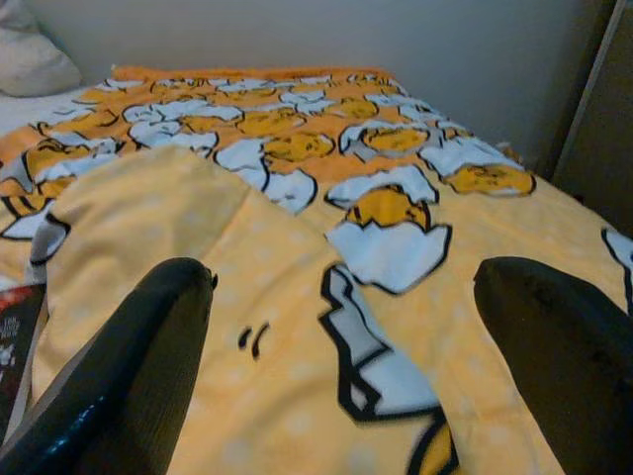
**I want to know how far the yellow blanket at pixel [326, 297] is from the camera.**
around 24.2 centimetres

**Are the camera and the point at [128, 254] separated by more than 10 centimetres?**
yes

**Please give distance of the yellow blanket at pixel [326, 297] from the point at [274, 102].**
around 72.2 centimetres

**What distance is the point at [331, 166] from the camera at?**
around 54.8 centimetres

**Figure out whether the point at [71, 160] or the point at [294, 352] is nearer the camera.**
the point at [294, 352]

**Which one is less deep in the scene, the point at [320, 240] or the point at [95, 107]?**
the point at [320, 240]

